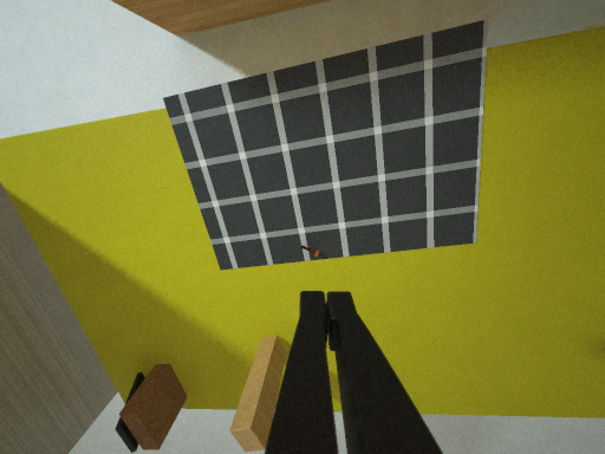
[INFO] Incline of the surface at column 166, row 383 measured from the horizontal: 90°
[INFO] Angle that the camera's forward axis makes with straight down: 23°
